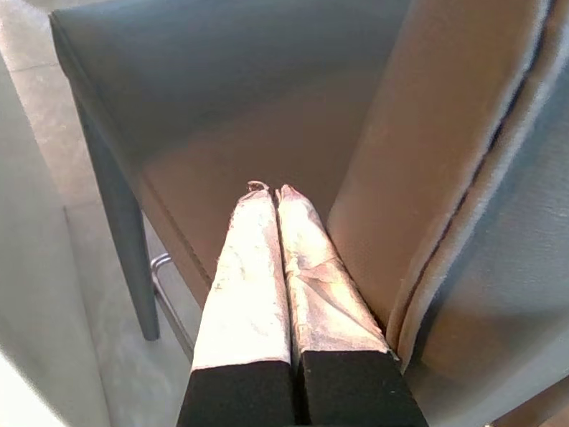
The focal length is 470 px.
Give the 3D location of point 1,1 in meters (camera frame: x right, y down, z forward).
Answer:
(-1.017, -0.767, 1.595)

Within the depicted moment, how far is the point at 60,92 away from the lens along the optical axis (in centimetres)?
128.5

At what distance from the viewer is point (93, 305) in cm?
84.0

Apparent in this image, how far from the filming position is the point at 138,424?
0.710 metres

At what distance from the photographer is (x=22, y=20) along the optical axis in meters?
1.526

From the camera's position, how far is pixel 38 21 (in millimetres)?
1534

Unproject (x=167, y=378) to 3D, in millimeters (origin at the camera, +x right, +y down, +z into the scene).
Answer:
(-196, 279, 763)

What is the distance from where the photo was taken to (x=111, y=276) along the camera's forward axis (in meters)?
0.894

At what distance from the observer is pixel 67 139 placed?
115.5 centimetres

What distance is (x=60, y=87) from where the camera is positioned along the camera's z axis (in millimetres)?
1303
